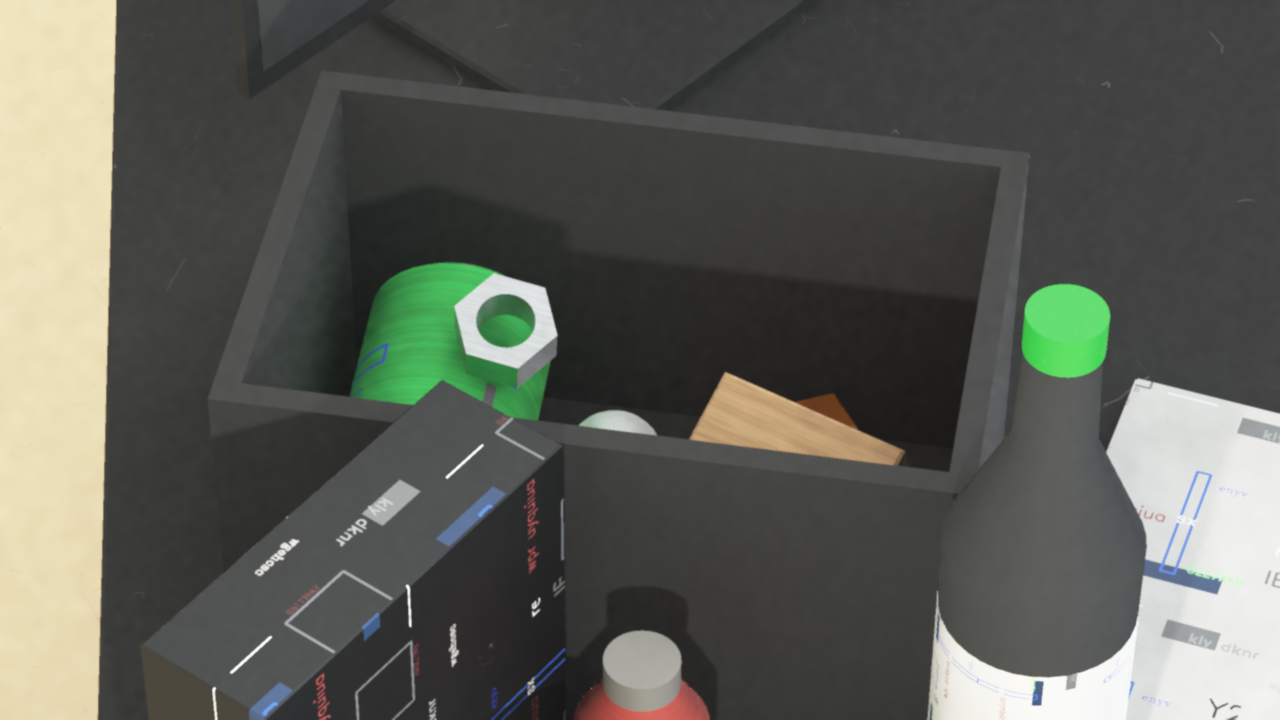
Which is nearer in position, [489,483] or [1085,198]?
[489,483]

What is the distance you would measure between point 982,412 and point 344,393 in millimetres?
349

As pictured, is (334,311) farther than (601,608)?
Yes

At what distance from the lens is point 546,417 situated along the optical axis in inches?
75.27

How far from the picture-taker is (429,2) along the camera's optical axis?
2.107m

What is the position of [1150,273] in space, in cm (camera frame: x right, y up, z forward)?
(23.5, 4.0, 198.5)

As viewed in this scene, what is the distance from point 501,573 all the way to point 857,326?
0.287 meters

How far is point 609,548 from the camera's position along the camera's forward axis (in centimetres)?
170.2

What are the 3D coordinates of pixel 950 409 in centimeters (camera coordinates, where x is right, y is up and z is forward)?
(13.5, -2.2, 188.3)

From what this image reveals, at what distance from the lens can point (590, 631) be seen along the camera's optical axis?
5.701 ft

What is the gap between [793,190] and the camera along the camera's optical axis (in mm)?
1810

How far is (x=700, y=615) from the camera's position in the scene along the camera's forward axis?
5.643ft

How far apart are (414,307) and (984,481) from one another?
1.075 ft

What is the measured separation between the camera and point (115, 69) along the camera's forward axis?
6.847ft

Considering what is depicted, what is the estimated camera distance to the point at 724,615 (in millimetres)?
1717

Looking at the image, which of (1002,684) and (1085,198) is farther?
(1085,198)

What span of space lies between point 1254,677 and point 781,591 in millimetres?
221
